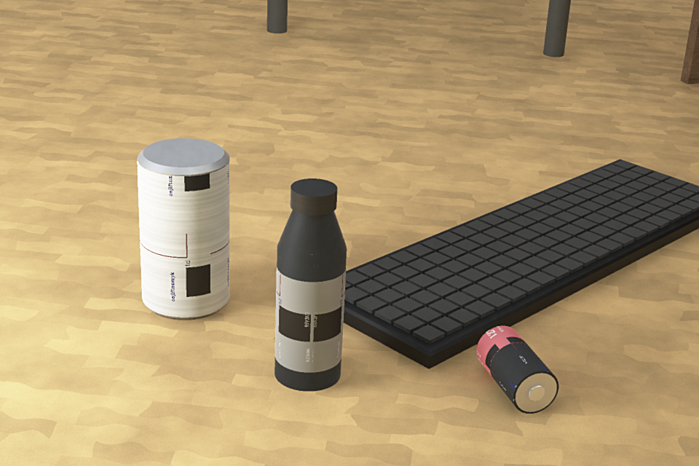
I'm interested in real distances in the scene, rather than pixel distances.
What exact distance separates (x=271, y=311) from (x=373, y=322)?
0.085 m

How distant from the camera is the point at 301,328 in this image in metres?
0.752

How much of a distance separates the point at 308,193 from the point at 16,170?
18.65 inches

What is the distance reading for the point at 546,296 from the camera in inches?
34.84

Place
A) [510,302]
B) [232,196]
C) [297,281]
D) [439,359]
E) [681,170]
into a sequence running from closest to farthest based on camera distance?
[297,281], [439,359], [510,302], [232,196], [681,170]

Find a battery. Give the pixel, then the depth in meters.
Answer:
[517, 370], 0.753 meters

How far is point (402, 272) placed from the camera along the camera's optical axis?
900 mm

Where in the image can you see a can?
(184, 227)

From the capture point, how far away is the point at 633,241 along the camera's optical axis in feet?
3.211

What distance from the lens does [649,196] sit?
3.494ft

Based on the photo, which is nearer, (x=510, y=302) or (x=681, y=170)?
(x=510, y=302)

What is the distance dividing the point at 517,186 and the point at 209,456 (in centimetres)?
51.7

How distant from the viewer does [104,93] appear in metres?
1.314

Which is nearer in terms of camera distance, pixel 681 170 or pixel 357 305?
pixel 357 305

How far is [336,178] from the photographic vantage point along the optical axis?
1114mm

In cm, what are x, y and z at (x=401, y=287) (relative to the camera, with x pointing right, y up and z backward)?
(4.0, -4.2, -87.8)

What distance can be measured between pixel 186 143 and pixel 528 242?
308 millimetres

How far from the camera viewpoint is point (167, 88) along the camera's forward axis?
134.0cm

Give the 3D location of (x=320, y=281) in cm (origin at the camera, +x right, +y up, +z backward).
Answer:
(-1.9, -3.1, -73.7)
